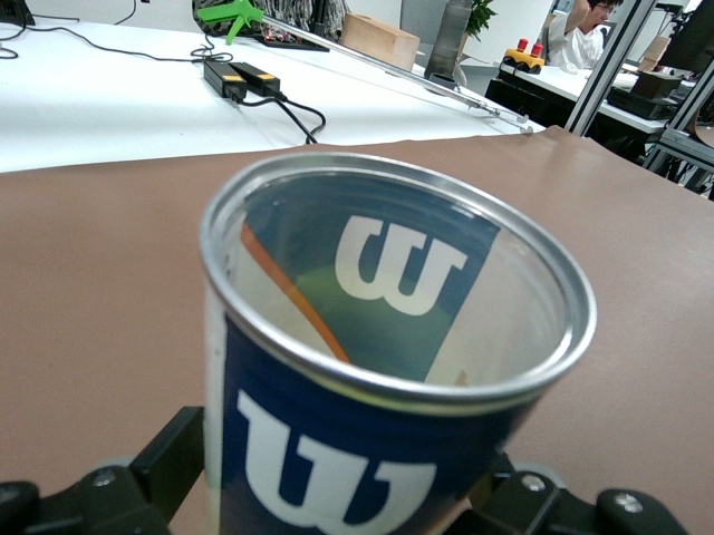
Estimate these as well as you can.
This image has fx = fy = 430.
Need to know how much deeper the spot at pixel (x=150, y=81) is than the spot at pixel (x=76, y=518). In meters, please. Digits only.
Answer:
0.612
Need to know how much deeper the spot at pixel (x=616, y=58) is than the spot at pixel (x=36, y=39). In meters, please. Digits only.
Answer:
0.119
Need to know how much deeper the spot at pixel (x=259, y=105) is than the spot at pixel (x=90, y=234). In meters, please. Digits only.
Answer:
0.340
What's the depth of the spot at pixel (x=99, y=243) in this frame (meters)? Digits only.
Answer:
0.364
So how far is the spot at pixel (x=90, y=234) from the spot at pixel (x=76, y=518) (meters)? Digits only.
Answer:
0.335
